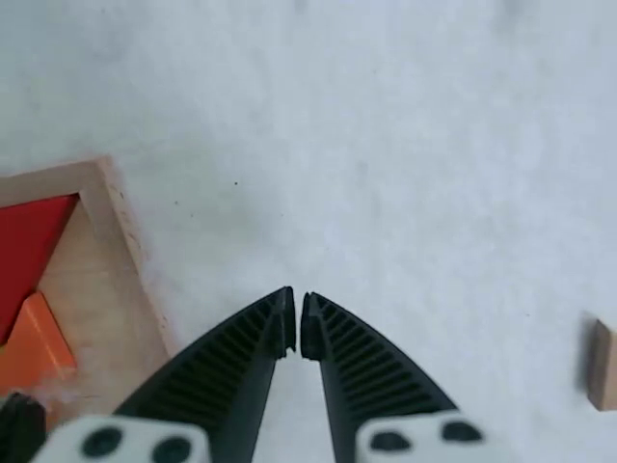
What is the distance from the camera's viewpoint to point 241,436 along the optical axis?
0.091 meters

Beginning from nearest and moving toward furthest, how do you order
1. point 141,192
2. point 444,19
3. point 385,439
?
point 385,439
point 444,19
point 141,192

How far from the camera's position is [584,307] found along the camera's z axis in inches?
5.95

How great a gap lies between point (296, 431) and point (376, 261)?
0.273 ft

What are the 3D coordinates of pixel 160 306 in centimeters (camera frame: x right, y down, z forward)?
(-5.8, 2.7, 16.0)

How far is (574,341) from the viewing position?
15.7 centimetres

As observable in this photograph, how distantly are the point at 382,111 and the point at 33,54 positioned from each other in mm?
104

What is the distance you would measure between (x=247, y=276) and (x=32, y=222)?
7.0cm

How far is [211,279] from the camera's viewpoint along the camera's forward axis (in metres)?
0.154

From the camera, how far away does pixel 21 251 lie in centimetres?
14.2

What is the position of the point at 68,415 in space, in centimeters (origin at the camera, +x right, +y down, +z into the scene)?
(-10.0, 7.3, 17.3)

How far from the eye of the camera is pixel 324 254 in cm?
14.9

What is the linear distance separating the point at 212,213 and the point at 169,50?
0.051 metres

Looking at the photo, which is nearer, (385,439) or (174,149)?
(385,439)

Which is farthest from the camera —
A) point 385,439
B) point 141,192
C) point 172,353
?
point 172,353

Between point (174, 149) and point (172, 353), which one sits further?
point (172, 353)

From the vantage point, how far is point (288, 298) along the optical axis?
120mm

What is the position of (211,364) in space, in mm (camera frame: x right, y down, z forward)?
(-23, 29, 94)

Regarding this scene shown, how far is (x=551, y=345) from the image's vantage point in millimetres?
158

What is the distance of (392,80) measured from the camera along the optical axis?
0.416 feet

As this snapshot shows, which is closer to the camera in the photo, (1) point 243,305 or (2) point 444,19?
(2) point 444,19

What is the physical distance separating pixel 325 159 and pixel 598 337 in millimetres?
116

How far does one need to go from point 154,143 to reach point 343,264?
0.073 metres
